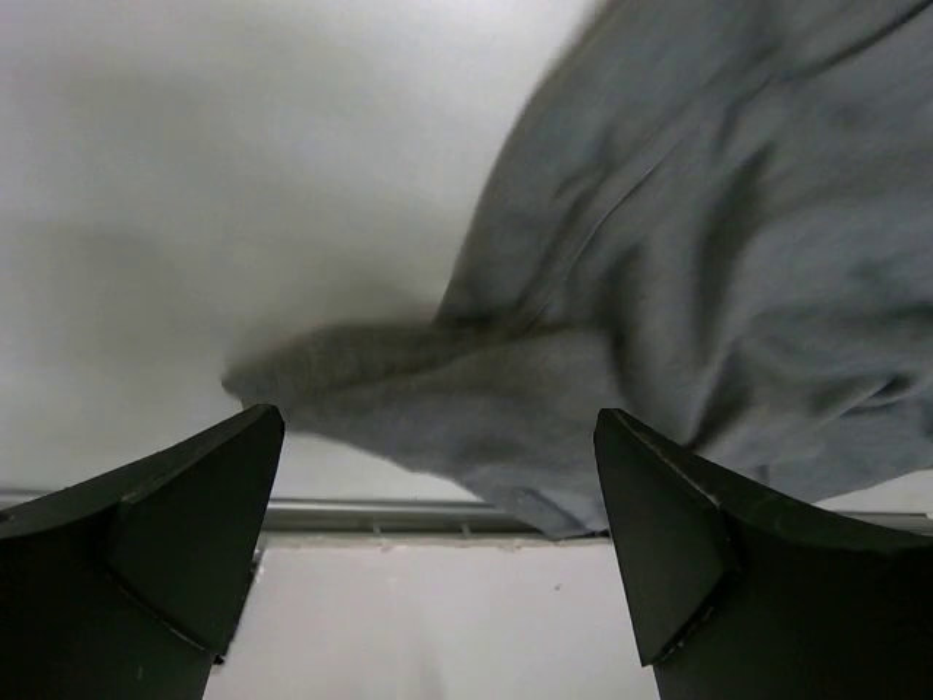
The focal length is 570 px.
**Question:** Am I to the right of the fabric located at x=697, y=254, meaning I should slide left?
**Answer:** No

